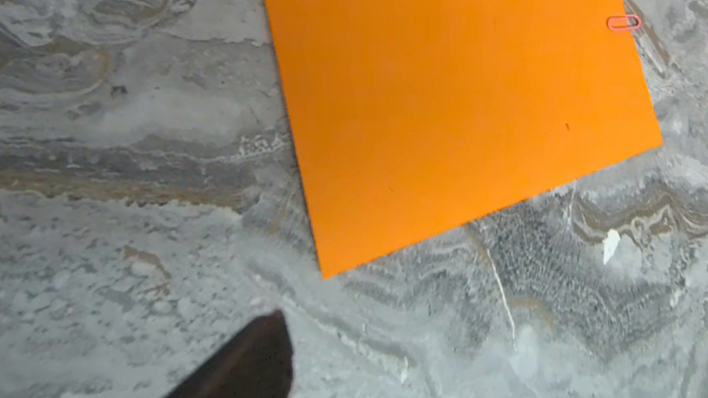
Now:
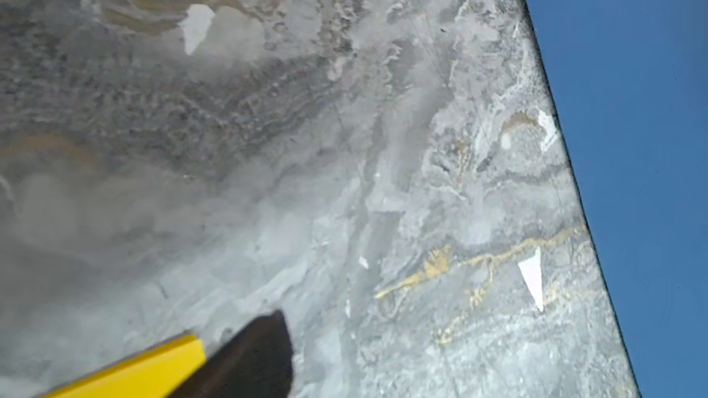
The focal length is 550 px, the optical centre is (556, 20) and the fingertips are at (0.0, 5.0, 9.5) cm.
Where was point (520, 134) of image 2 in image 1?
out of view
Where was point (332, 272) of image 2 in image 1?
out of view
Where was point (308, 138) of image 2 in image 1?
[654, 347]
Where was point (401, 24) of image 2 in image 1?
out of view
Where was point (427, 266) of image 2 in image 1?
out of view
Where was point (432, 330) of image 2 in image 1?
out of view
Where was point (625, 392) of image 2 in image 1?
out of view
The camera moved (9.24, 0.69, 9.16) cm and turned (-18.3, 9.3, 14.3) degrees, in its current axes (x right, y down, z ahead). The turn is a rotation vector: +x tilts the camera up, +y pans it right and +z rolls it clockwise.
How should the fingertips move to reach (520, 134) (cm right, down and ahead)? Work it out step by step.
In image 1: out of view, so can't triangulate
Depth by eye ≈ 19.9 cm
Right of the camera ≈ -1.3 cm
Down from the camera ≈ 3.9 cm
Offset = (right, down, depth) − fingertips = (-1.3, 3.9, 19.9) − (0.0, 5.0, 9.5) = (-1.3, -1.1, 10.4) cm
Between the fingers? no
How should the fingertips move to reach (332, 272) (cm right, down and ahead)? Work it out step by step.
In image 1: out of view, so can't triangulate
Depth by eye ≈ 15.7 cm
Right of the camera ≈ -6.4 cm
Down from the camera ≈ 6.7 cm
Offset = (right, down, depth) − fingertips = (-6.4, 6.7, 15.7) − (0.0, 5.0, 9.5) = (-6.4, 1.7, 6.2) cm
Between the fingers? no
